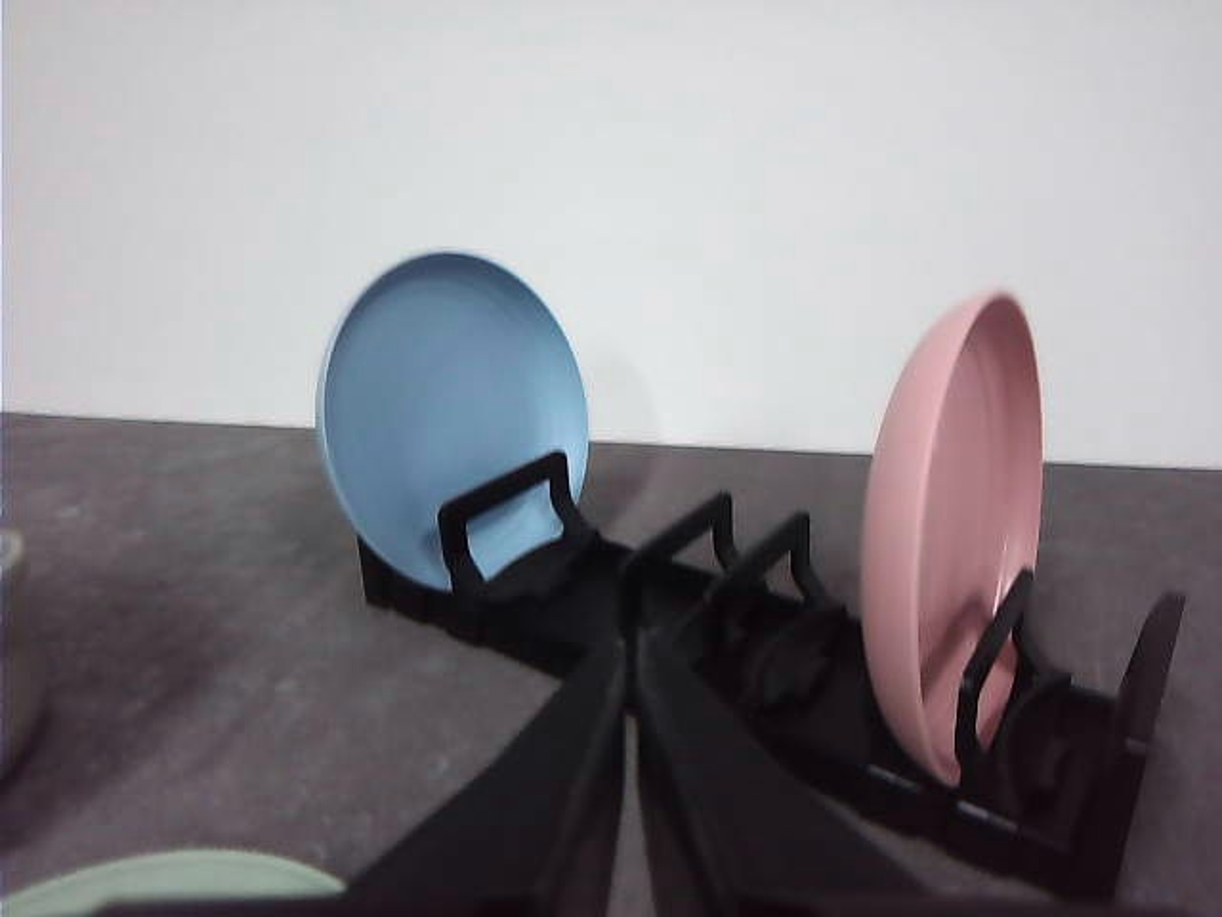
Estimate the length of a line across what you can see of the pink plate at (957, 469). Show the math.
Real size ≈ 16.9 cm
Opposite edges: (929, 770), (971, 302)
Size in the image = √((971 - 929)² + (770 - 302)²) = 470 px
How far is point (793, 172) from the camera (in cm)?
67.7
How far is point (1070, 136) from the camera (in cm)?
63.3
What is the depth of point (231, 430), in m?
0.819
